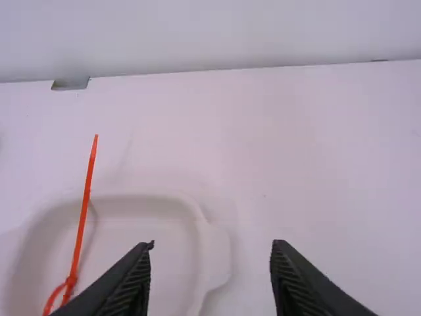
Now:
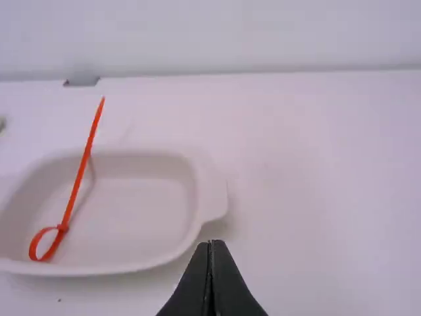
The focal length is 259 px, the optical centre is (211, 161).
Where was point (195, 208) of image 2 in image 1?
[198, 272]
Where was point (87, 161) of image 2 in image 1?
[88, 207]
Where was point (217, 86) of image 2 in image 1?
[218, 89]
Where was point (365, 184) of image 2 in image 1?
[369, 222]
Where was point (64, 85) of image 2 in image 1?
[54, 88]
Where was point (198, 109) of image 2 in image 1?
[198, 122]
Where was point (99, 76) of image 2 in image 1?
[90, 76]
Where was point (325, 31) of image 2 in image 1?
[340, 20]
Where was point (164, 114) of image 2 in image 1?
[162, 129]
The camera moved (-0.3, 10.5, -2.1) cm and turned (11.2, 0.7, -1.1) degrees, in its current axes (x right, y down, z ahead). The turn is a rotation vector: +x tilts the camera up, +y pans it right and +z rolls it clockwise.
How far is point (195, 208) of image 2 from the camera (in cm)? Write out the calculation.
Same point in image 1: (198, 272)
Lens distortion: small
With the camera's turn undone = (198, 272) rotated by (-11.2, -0.7, 1.1) degrees = (190, 338)
Shift in y = 338 - 208 = 130 px
Pixels from centre = 338 - 161 = 177 px
Depth = (focal length * move down - pixels from centre * move ahead) / shift = (259 * 10.5 - 177 * (-2.1)) / 130 = (2719.5 - (-371.7)) / 130 = 3091.2 / 130 = 23.8 cm
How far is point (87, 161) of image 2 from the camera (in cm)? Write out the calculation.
Same point in image 1: (88, 207)
Lens distortion: small
With the camera's turn undone = (88, 207) rotated by (-11.2, -0.7, 1.1) degrees = (76, 260)
Shift in y = 260 - 161 = 99 px
Pixels from centre = 260 - 161 = 99 px
Depth = (focal length * move down - pixels from centre * move ahead) / shift = (259 * 10.5 - 99 * (-2.1)) / 99 = (2719.5 - (-207.9)) / 99 = 2927.4 / 99 = 29.6 cm
